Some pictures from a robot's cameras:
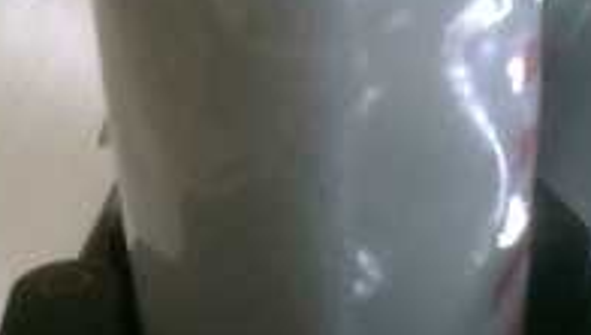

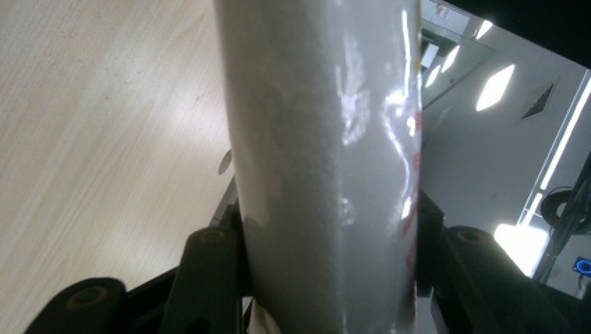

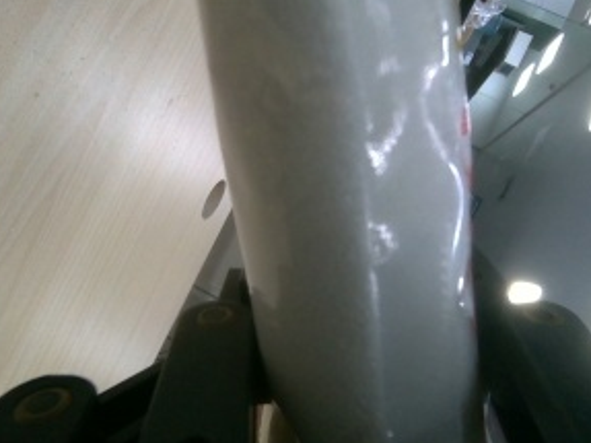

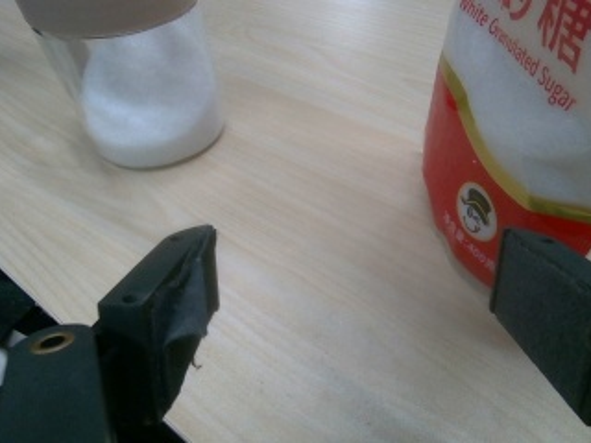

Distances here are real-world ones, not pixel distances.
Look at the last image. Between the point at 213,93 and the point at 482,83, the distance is 14.8 centimetres.
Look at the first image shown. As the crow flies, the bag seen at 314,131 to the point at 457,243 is 1.8 centimetres.
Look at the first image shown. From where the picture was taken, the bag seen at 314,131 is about 5.7 centimetres away.
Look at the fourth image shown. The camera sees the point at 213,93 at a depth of 23.1 centimetres.
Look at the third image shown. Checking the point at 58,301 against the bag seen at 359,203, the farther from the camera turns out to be the point at 58,301.
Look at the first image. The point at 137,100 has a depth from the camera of 6.1 centimetres.
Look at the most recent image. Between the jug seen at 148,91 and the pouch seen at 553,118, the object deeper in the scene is the jug.
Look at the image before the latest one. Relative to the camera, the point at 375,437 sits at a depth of 6.5 centimetres.
